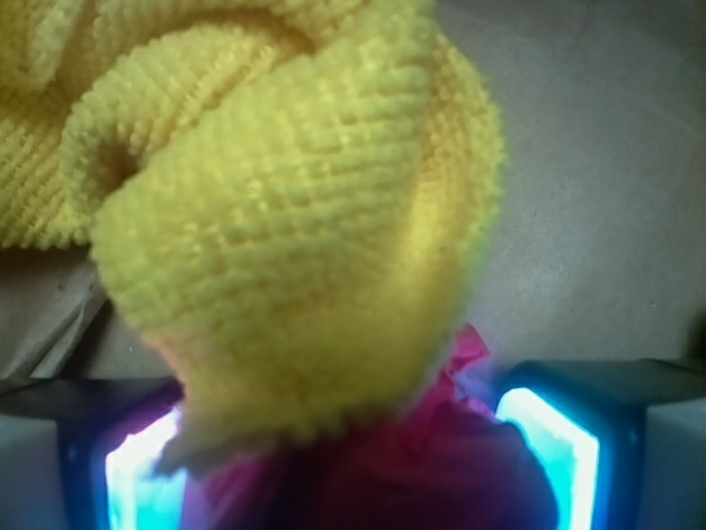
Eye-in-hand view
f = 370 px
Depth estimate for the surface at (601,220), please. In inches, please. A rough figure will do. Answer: 3 inches
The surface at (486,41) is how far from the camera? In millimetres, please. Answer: 69 millimetres
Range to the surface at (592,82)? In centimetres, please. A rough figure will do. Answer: 7 centimetres
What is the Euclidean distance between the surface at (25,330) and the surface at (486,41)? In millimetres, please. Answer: 105 millimetres
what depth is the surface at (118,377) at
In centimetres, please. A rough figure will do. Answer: 6 centimetres
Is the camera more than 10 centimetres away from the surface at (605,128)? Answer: no
